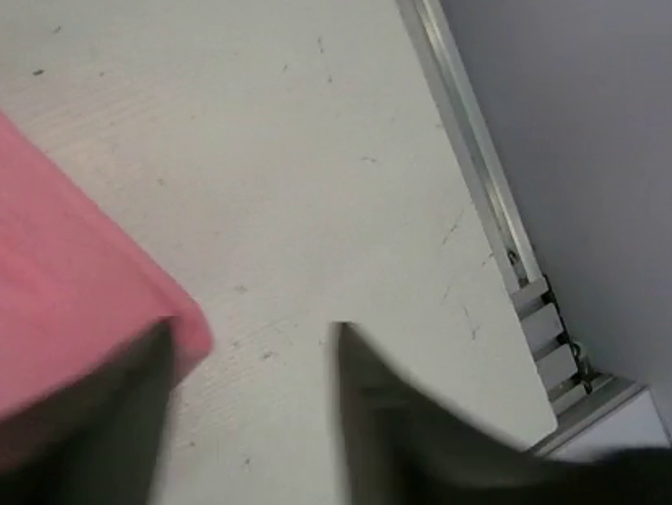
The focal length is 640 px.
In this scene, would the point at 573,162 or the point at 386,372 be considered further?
the point at 573,162

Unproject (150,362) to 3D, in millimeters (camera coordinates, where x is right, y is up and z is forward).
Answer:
(-36, -22, 122)

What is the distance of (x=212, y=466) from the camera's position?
12.24 inches

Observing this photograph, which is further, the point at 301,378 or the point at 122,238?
the point at 301,378

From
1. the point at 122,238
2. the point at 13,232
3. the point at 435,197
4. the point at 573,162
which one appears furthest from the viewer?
the point at 573,162

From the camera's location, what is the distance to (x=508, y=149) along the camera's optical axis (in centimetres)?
42.1

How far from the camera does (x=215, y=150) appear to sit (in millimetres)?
311

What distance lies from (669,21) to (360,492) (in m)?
0.29

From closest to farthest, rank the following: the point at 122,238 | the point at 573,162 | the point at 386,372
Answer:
the point at 386,372, the point at 122,238, the point at 573,162

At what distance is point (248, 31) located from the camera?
1.040ft

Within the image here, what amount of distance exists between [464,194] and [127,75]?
0.19m

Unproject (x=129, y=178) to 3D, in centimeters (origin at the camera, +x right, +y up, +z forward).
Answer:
(-9.7, 3.5, 29.3)

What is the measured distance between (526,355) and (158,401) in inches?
11.92

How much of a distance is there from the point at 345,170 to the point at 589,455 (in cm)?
23.8

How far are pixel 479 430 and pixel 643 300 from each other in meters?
0.35

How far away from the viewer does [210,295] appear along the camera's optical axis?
310 mm

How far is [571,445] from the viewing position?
1.318 feet

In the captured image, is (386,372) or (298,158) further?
(298,158)

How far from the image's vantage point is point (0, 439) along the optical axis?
3.05 inches

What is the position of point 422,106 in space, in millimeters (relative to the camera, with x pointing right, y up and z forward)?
(47, 80, 359)

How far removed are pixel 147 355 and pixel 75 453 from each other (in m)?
0.04

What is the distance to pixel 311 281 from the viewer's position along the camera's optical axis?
0.33 metres

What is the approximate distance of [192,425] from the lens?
1.007 ft
